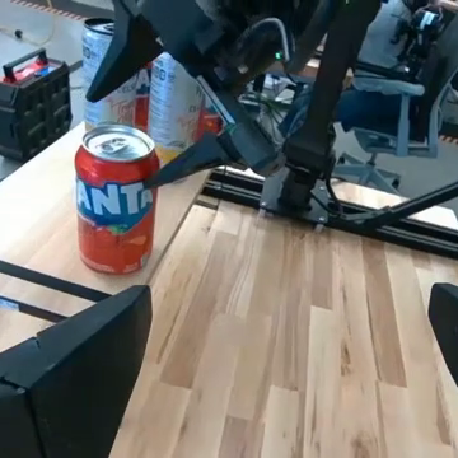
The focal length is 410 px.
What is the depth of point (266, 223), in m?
0.740
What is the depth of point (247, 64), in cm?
28.3
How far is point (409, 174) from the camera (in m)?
2.935
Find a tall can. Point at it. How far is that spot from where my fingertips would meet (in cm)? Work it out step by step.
Where the fingertips would meet: pixel (295, 304), depth ≈ 11.0 cm
Tall can: pixel (176, 94), depth ≈ 43.3 cm
Forward = object depth - fingertip depth = 43.3 - 11.0 = 32.3 cm
Right of the fingertips ≈ -9.5 cm
Down from the fingertips ≈ -16.4 cm
Total distance = √(forward² + right² + down²) = √(32.3² + (-9.5)² + (-16.4)²) = 37.4 cm
